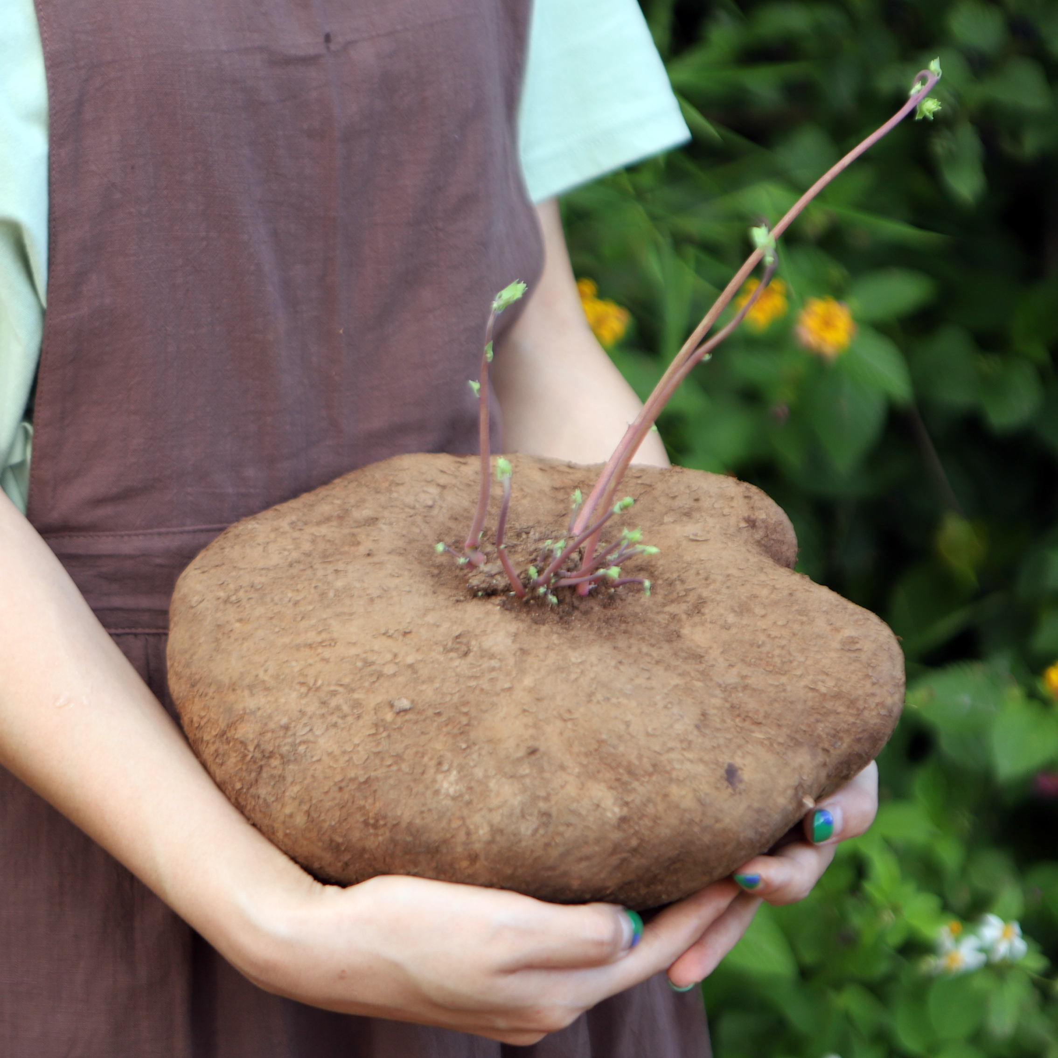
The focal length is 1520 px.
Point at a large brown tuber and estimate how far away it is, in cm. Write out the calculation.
Position in the image: (530, 664)
Edges: (181, 703), (879, 626)
Size in pixels = sqrt((879 - 181)^2 + (703 - 626)^2) = 702 px
Physical size ≈ 25.0 cm
Depth = focal length * physical size / size in pixels = 1520 * 25.0 / 702 = 54.1 cm
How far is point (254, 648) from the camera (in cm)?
54.7
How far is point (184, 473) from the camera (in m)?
0.611
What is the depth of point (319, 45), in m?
0.608
